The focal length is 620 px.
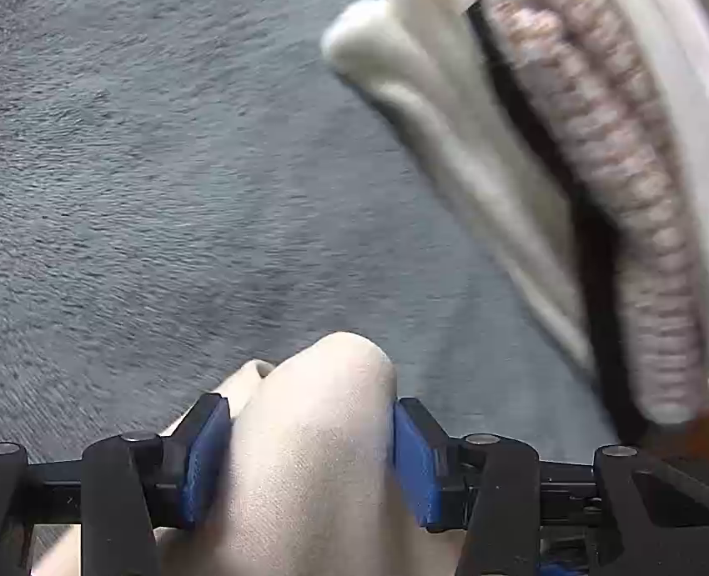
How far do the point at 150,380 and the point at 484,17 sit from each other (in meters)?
0.197

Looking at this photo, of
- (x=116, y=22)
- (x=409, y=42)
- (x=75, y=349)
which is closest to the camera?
(x=75, y=349)

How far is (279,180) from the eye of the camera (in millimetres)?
241

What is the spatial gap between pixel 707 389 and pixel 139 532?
31.5cm

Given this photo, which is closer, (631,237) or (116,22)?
(116,22)

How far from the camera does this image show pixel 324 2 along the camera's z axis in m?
0.288

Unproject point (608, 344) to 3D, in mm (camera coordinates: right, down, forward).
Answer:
(142, 32, 330)

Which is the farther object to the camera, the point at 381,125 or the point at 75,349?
the point at 381,125

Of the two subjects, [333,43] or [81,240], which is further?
[333,43]

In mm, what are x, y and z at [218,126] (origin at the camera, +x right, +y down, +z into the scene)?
(-51, -61, 228)

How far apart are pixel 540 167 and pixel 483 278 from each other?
2.46 inches

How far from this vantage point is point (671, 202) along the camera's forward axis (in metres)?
0.254

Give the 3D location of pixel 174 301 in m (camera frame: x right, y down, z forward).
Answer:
(-0.057, 0.004, 0.195)

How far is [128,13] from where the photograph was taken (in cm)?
21.0

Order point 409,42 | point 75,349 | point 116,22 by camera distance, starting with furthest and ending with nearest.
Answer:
point 409,42 → point 116,22 → point 75,349

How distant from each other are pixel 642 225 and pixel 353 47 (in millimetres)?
153

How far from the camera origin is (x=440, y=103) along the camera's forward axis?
0.916 feet

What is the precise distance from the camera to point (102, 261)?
179mm

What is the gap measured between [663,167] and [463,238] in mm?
105

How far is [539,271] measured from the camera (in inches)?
12.57

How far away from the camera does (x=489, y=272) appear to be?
1.039 feet

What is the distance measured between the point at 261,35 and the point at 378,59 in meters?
0.053

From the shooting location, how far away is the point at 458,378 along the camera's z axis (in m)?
0.280
